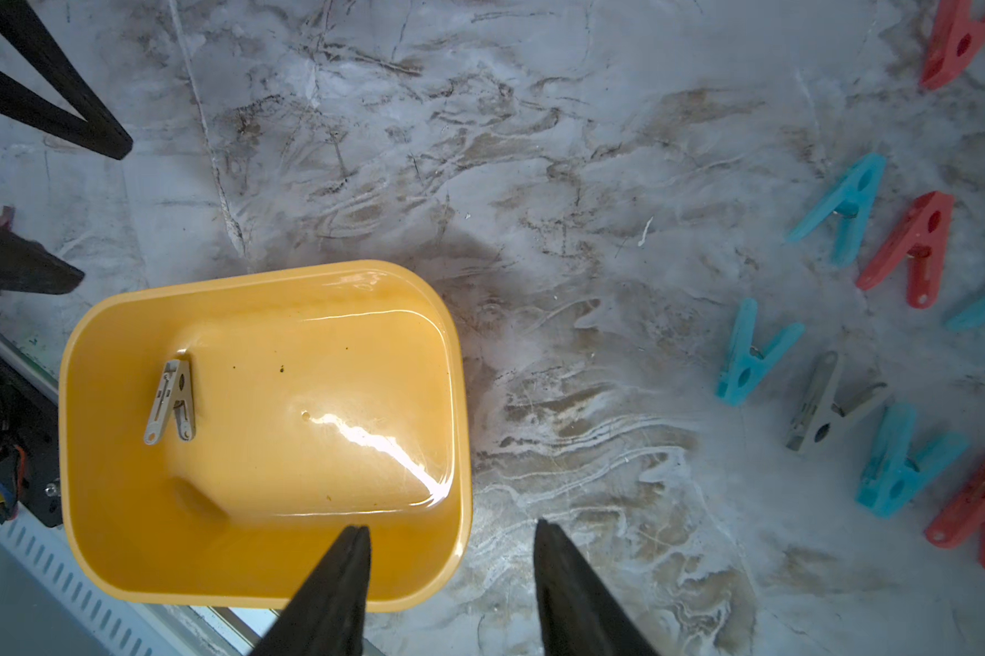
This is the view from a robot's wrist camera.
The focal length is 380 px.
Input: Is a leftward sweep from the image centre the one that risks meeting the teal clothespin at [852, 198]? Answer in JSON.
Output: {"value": "no"}
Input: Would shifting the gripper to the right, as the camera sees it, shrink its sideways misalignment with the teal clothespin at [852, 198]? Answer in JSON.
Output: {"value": "yes"}
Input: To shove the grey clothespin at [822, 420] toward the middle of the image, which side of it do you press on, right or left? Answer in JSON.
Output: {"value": "right"}
